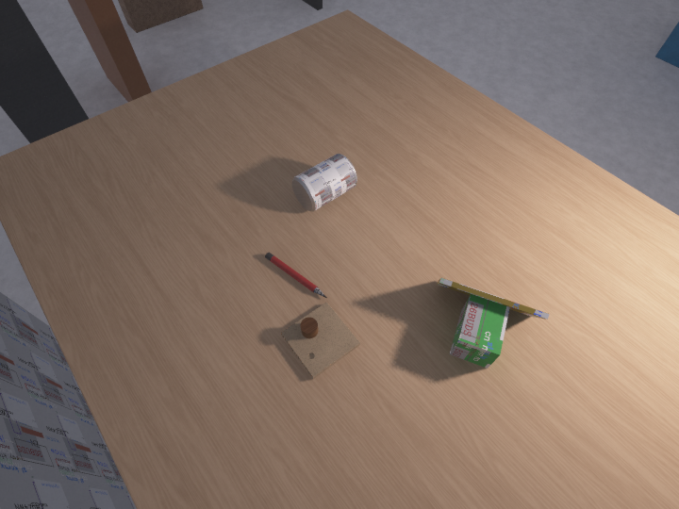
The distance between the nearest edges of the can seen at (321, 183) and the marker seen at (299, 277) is 4.5 in.
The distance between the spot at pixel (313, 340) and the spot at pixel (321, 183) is 11.4 in.
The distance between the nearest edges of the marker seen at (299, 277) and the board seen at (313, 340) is 0.4 in.
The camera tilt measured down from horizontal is 57 deg.
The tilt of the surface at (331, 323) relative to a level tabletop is 0 deg.
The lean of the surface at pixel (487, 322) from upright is 90 deg.
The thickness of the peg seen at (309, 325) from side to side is 1.1 in.
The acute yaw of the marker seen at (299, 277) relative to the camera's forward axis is 52 deg.
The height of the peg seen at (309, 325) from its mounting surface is 0.9 in.
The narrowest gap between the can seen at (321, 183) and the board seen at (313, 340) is 7.4 in.
